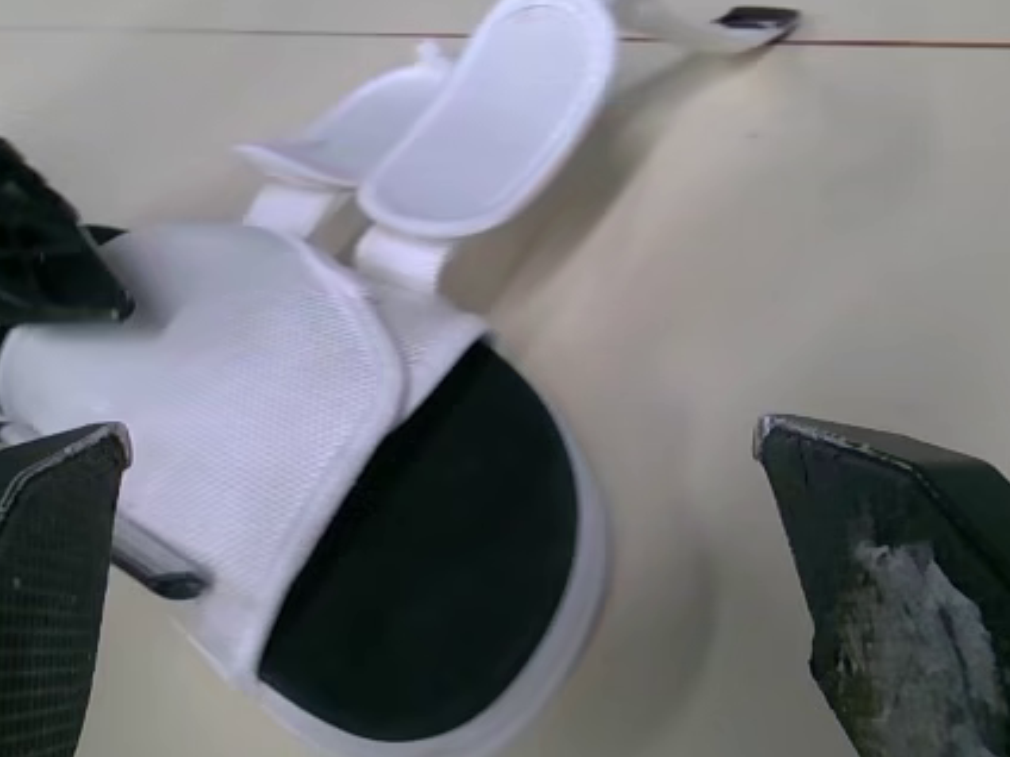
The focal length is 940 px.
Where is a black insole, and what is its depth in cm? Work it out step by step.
Location: (427, 596)
Endpoints: (343, 730), (545, 407)
Apparent size = √((545 − 343)² + (730 − 407)²) = 381 px
True size ≈ 8.6 cm
Distance = focal length × true size ÷ apparent size = 940 × 8.6 ÷ 381 = 21.2 cm
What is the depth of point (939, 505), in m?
0.07
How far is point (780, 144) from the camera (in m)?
0.26
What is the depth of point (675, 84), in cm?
29.5
